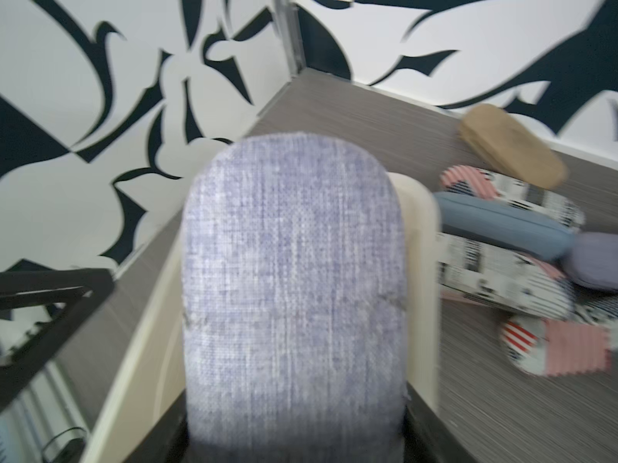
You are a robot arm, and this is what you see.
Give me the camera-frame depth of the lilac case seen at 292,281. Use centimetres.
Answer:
The lilac case seen at 292,281 sits about 6.3 cm away.
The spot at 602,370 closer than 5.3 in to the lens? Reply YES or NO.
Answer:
NO
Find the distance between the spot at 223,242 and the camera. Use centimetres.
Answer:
I'd say 6.2 cm.
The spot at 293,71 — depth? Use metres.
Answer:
Roughly 0.616 m from the viewpoint.
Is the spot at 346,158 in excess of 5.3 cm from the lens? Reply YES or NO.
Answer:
YES
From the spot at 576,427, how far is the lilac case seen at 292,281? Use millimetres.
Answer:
I'd say 393 mm.
